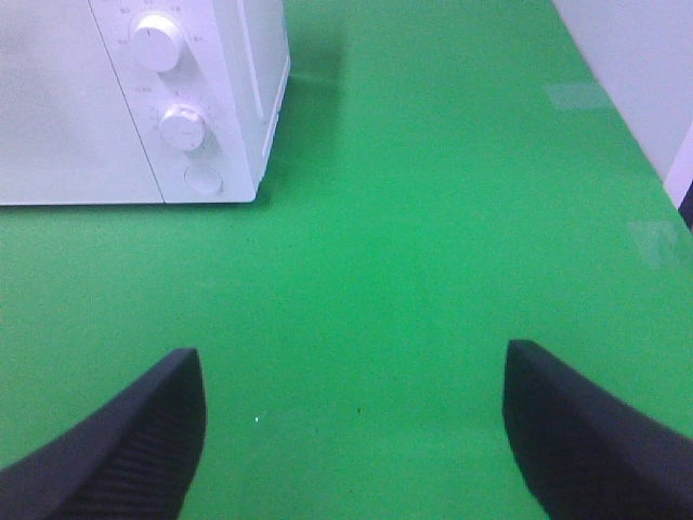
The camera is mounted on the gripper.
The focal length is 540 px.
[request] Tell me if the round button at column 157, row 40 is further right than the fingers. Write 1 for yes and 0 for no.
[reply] 0
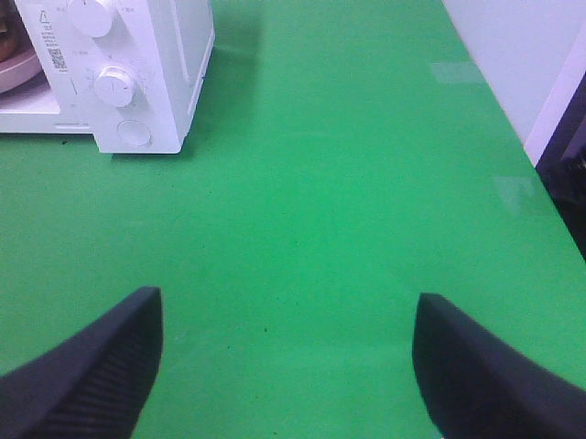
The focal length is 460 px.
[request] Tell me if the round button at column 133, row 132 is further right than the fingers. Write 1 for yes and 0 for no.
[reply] 0
